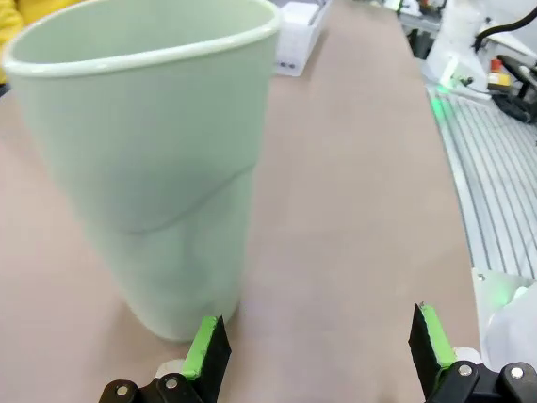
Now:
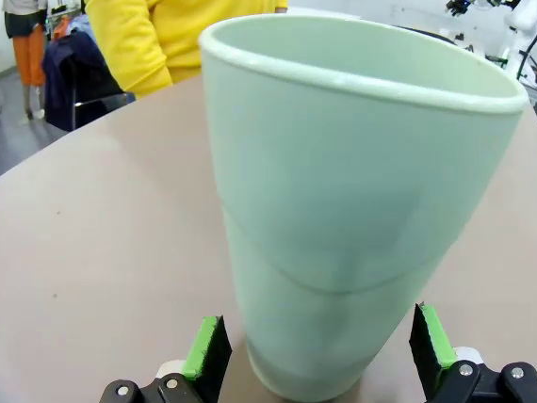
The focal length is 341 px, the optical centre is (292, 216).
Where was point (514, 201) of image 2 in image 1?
[369, 119]
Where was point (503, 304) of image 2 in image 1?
[352, 212]
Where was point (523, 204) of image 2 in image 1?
[378, 121]
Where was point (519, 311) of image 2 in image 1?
[370, 216]
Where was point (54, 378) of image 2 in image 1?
out of view
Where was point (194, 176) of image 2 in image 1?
hidden
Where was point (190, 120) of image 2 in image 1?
hidden
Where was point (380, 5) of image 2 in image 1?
out of view
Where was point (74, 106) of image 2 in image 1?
out of view
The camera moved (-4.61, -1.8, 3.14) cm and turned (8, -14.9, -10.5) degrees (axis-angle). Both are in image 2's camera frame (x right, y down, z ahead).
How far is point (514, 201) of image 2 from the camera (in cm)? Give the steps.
Match in image 1: (369, 119)
Lens distortion: too large to triangulate
Depth by eye ≈ 32.1 cm
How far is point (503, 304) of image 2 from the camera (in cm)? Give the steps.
Match in image 1: (352, 212)
Lens distortion: too large to triangulate
Depth by eye ≈ 21.6 cm
